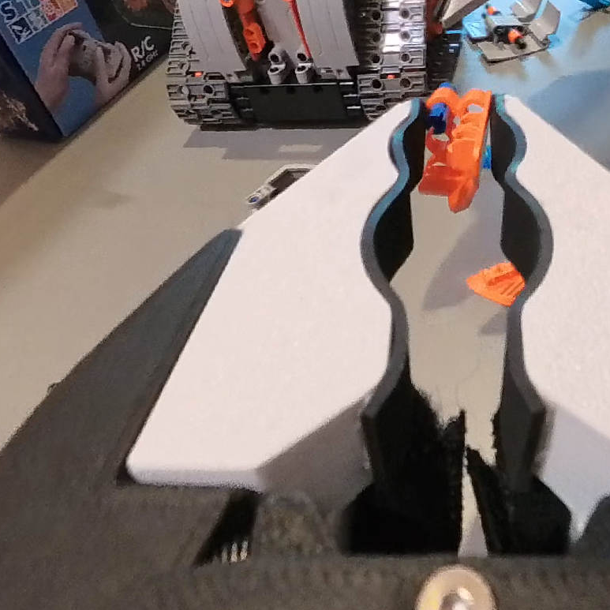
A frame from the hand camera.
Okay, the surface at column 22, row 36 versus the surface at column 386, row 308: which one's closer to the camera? the surface at column 386, row 308
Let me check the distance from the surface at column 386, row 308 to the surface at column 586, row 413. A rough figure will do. 1 inch
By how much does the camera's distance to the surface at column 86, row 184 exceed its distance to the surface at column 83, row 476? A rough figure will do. 13 inches
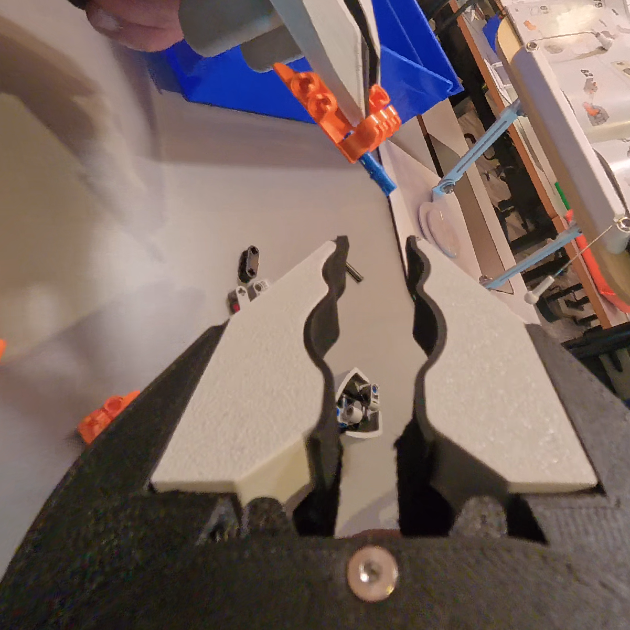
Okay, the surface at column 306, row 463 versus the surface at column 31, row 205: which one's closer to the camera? the surface at column 306, row 463
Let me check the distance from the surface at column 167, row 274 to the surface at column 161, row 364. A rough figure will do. 2 inches
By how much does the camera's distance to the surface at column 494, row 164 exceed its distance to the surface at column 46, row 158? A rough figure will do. 98 inches
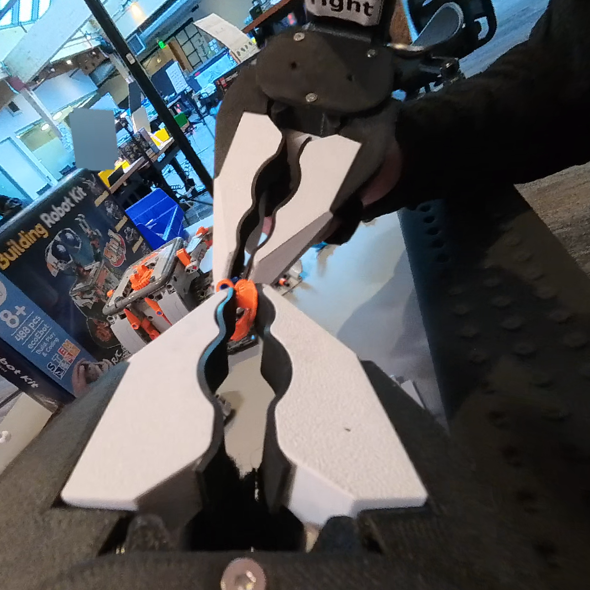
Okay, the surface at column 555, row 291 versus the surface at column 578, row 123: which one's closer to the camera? the surface at column 555, row 291
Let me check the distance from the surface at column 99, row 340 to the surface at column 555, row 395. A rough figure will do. 19 inches
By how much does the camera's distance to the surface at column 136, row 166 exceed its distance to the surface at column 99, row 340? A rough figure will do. 95 inches
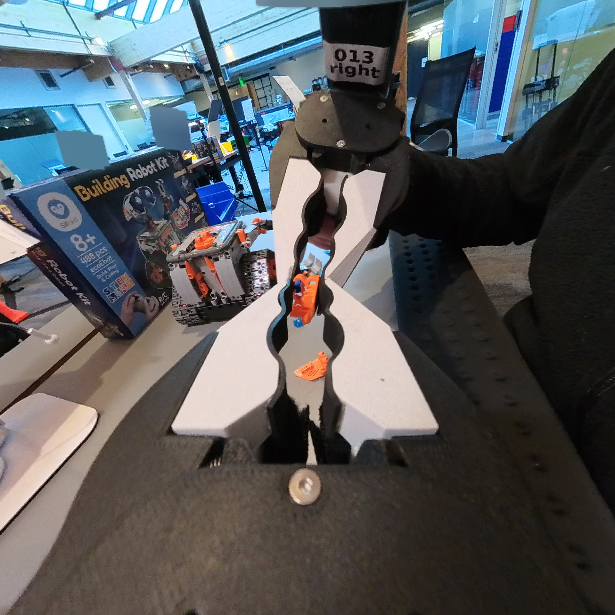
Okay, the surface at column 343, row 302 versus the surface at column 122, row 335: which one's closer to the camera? the surface at column 343, row 302
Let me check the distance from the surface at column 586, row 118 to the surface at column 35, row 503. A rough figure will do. 24 inches
